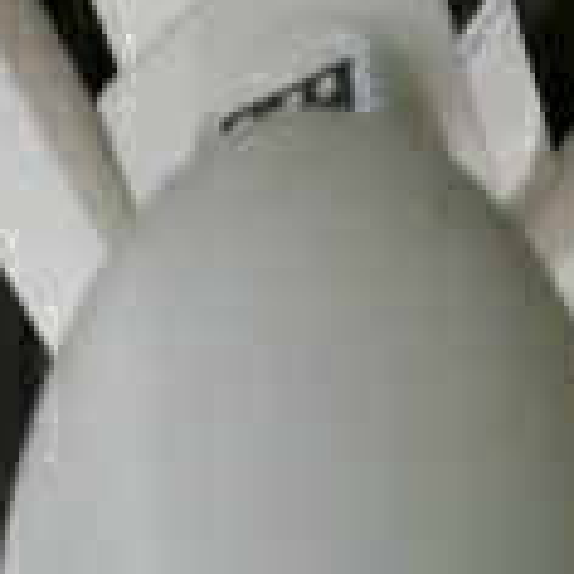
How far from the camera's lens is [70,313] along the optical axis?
175 millimetres

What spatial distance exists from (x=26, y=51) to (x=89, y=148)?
0.020 meters

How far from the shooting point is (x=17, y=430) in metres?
0.217

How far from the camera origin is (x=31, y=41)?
17.9 centimetres

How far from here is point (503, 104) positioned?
6.71 inches

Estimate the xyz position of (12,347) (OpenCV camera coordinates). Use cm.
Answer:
(-7.6, 0.9, 21.1)

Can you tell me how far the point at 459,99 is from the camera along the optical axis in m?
0.136

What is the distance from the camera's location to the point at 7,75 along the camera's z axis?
6.49 inches

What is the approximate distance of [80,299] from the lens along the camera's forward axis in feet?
0.573

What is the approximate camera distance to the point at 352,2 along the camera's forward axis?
13.5 cm

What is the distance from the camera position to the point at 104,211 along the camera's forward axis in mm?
179

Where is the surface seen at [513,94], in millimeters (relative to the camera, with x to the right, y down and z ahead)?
(50, -24, 171)

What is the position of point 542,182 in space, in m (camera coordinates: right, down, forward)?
(0.059, -0.014, 0.179)
